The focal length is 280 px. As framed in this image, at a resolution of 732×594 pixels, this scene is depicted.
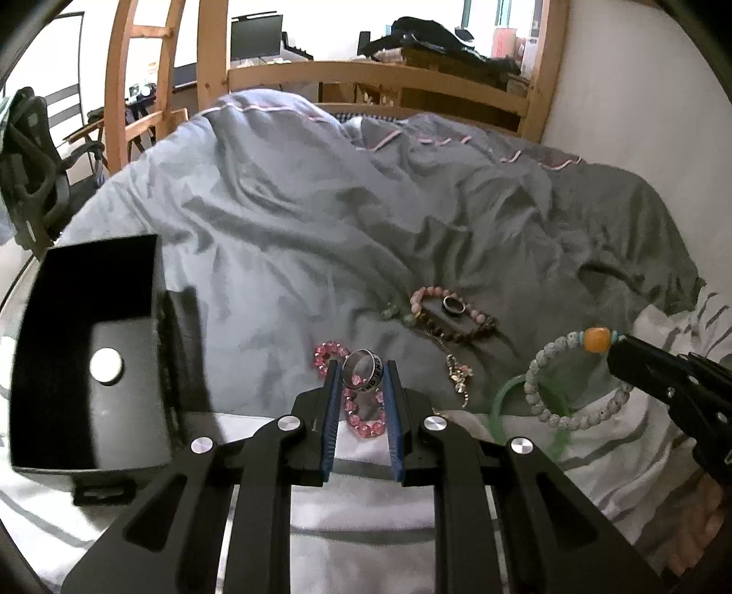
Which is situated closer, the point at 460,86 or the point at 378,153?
the point at 378,153

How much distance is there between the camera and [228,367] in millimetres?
172

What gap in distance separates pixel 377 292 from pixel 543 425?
175 millimetres

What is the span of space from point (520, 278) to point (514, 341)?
57mm

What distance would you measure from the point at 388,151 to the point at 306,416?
0.459 metres

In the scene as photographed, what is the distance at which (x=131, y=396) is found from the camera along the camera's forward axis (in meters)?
0.142

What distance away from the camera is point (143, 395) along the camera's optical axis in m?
0.147

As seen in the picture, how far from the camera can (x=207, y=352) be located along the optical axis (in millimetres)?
176

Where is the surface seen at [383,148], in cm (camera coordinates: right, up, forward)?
(3.5, 27.7, 44.8)

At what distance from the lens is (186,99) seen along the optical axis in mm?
1112

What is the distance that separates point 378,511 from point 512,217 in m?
0.275

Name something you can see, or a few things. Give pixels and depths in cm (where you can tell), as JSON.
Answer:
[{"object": "small gold charm chain", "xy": [458, 377]}, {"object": "pink faceted bead bracelet", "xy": [366, 418]}, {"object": "translucent green bangle", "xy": [526, 411]}, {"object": "grey duvet", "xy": [298, 238], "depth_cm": 23.9}, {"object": "white striped sheet", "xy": [618, 439]}, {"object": "round silver disc", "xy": [106, 366]}]

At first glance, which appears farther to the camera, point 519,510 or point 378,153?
point 378,153

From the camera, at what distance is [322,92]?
129.8cm

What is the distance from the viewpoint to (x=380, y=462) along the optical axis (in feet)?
0.469

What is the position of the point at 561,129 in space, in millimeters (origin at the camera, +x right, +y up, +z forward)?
(717, 632, 685)

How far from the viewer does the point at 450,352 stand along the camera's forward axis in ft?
0.677

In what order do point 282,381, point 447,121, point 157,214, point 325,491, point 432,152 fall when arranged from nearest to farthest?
point 325,491, point 282,381, point 157,214, point 432,152, point 447,121
